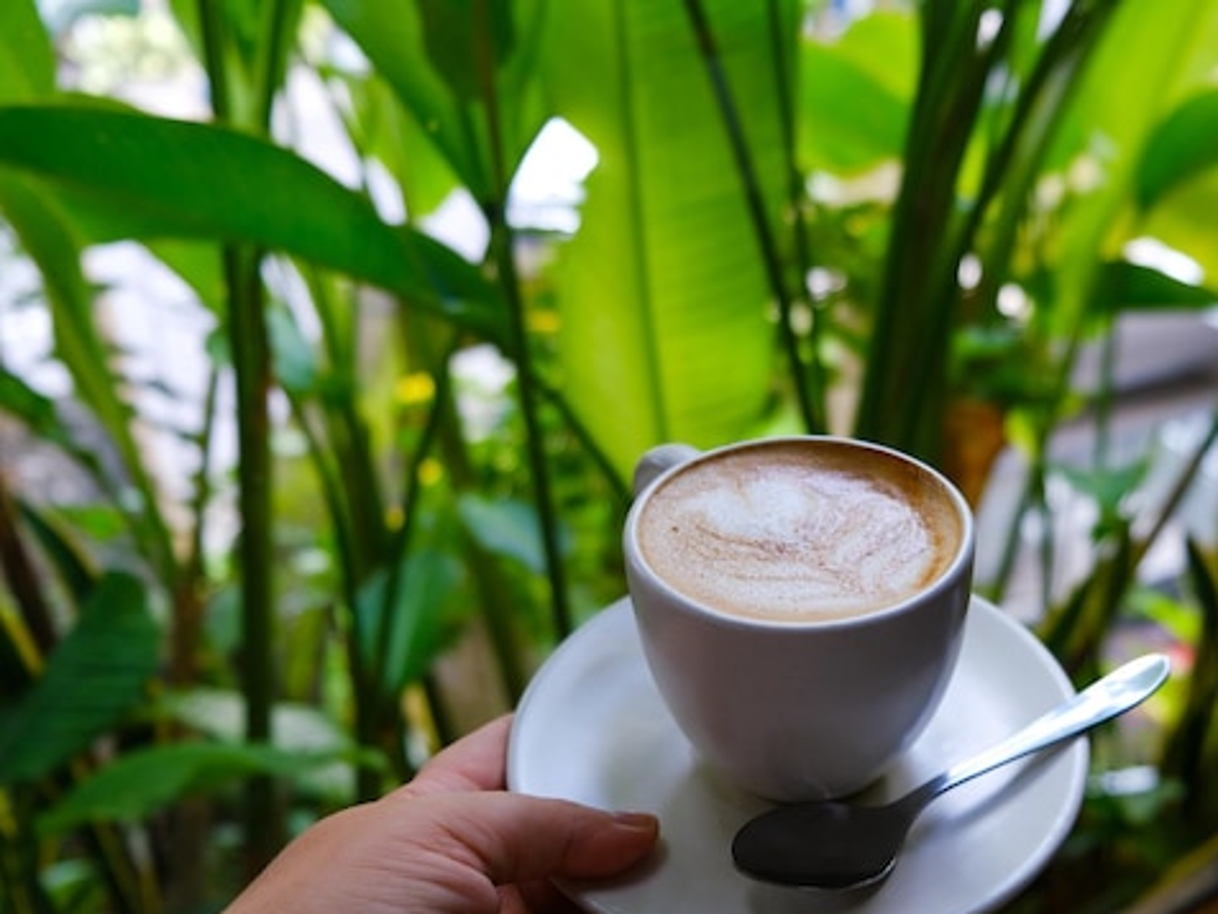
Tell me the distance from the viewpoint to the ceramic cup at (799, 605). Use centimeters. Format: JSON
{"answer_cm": 44.2}
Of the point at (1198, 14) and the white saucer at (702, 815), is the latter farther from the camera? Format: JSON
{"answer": false}
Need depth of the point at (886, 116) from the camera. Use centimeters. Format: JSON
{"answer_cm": 71.0}
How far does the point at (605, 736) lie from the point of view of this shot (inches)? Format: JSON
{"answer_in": 19.7}
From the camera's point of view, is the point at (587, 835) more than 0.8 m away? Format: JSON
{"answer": false}
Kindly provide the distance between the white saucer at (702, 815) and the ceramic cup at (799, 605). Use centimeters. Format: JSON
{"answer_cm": 7.5}
